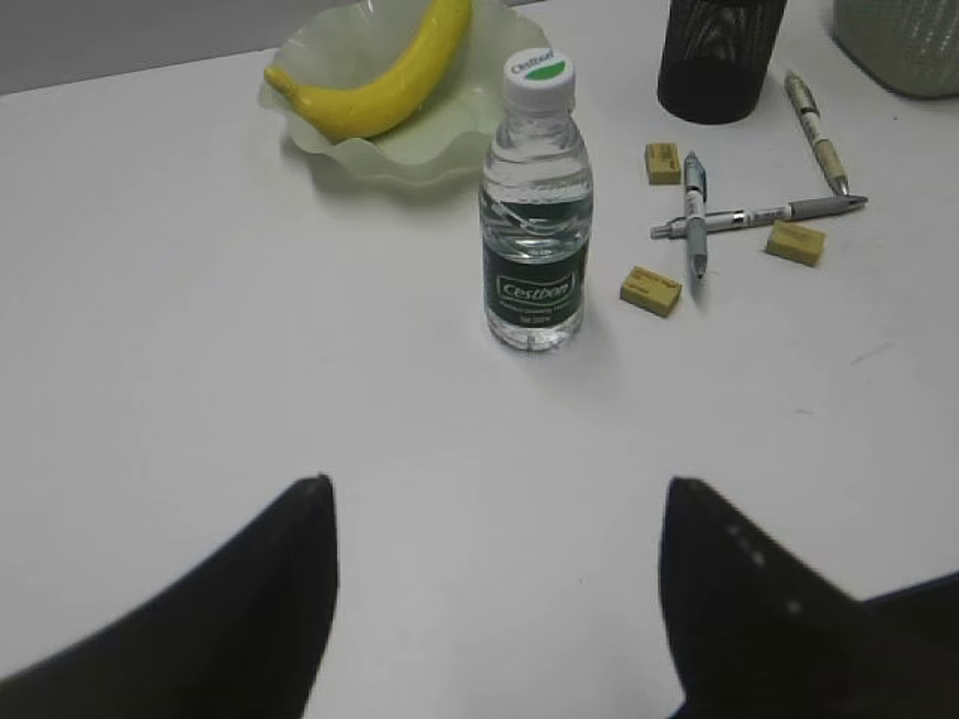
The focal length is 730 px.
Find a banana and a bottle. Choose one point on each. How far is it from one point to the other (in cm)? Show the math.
Banana: pixel (364, 111), depth ~ 54.5 cm
Bottle: pixel (537, 176), depth ~ 34.3 cm
Gap across the image ~ 14.3 cm
Depth gap = 54.5 - 34.3 = 20.2 cm
Straight-line distance = sqrt(gap across the image**2 + depth gap**2) = sqrt(14.3**2 + 20.2**2) = 24.7 cm
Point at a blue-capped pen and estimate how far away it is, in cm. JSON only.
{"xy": [694, 176], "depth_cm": 50.5}
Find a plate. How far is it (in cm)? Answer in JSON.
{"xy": [348, 44], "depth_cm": 59.7}
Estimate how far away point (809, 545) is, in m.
0.36
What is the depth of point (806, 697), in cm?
6.9
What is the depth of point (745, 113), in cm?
56.3
